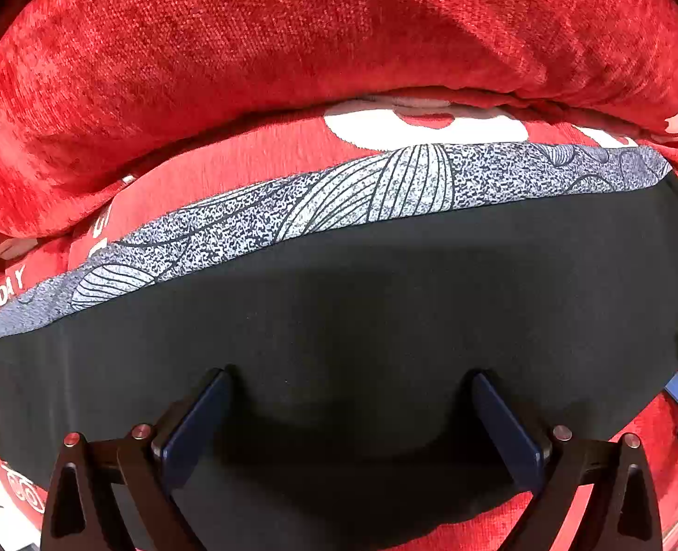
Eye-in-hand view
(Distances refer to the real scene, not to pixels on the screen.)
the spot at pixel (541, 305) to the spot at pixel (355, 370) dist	9.3 cm
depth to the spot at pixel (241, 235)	12.4 cm
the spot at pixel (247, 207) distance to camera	12.3 cm
